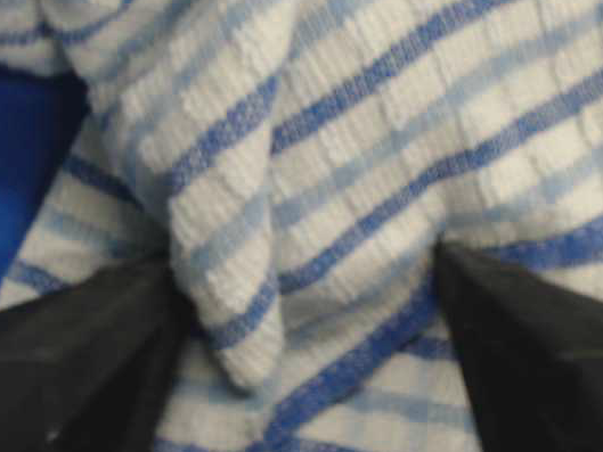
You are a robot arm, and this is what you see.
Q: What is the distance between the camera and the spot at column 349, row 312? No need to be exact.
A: 120 millimeters
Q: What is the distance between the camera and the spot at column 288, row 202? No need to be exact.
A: 110 millimeters
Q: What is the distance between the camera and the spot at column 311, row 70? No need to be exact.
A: 106 millimeters
